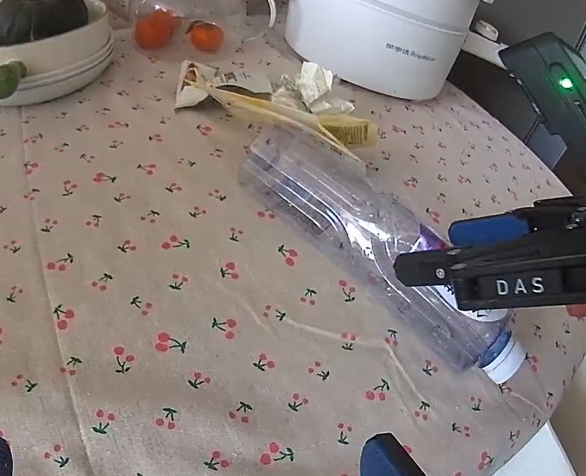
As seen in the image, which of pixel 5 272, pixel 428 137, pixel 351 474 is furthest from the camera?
pixel 428 137

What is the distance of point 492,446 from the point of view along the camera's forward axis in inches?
9.10

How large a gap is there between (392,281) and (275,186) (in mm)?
106

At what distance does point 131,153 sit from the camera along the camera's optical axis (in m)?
0.323

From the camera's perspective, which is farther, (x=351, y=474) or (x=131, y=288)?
(x=131, y=288)

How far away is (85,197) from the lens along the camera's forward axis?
0.281 metres

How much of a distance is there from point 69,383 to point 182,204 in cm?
15.4

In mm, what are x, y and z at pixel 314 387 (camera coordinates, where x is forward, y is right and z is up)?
(231, 14, -85)

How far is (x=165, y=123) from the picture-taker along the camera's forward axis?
361mm

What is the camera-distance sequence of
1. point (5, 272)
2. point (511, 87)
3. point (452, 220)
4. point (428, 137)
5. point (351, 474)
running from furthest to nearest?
point (511, 87), point (428, 137), point (452, 220), point (5, 272), point (351, 474)

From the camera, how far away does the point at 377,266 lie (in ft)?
0.903

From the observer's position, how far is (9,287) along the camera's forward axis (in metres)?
0.216

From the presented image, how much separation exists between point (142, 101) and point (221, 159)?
0.117 m

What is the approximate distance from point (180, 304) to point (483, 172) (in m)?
0.372

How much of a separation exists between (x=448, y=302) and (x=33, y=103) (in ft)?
1.284

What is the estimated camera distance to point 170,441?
0.185 meters

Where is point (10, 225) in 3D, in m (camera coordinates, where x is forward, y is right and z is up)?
(0.248, -0.196, 0.017)

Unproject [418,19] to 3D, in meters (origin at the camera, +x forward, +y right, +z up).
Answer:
(0.395, 0.146, 0.237)

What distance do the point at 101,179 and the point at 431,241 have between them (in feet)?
0.787

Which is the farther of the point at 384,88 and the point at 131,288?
the point at 384,88

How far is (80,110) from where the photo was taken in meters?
0.352

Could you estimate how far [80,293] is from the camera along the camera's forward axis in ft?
0.751

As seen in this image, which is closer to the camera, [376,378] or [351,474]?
[351,474]
